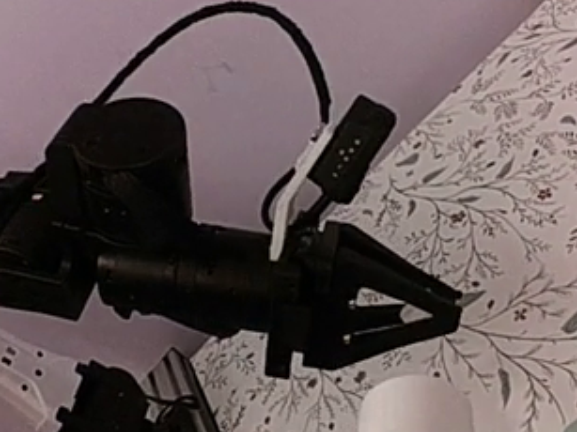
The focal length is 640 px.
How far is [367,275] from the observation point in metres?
0.344

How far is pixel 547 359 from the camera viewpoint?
410mm

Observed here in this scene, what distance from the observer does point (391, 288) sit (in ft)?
1.123

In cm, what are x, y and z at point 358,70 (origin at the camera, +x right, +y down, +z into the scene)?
(8.4, -18.1, 78.1)

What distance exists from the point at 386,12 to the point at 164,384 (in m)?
0.535

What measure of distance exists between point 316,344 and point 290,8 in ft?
1.634

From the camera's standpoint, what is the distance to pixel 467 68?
831 millimetres

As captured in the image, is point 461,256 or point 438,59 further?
point 438,59

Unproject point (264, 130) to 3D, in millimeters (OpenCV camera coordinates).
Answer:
(-30, -101, 762)

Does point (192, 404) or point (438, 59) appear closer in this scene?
point (192, 404)

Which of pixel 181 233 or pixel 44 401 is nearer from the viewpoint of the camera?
pixel 181 233

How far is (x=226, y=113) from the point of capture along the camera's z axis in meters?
0.743

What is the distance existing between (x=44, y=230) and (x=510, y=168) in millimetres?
427

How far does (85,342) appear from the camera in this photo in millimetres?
763

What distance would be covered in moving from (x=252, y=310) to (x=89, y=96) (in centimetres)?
43.7

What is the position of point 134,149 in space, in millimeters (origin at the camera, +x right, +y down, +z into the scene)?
(-75, -32, 305)

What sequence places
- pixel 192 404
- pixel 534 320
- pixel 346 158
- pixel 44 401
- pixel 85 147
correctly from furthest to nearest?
pixel 192 404, pixel 44 401, pixel 534 320, pixel 346 158, pixel 85 147

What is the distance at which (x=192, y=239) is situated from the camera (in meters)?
0.346

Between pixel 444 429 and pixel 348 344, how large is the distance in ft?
0.839

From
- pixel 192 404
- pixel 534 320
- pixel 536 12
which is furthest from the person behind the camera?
pixel 536 12

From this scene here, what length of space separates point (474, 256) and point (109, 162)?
0.347 meters

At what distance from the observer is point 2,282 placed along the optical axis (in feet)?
1.180

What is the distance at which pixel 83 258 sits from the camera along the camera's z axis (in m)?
0.353
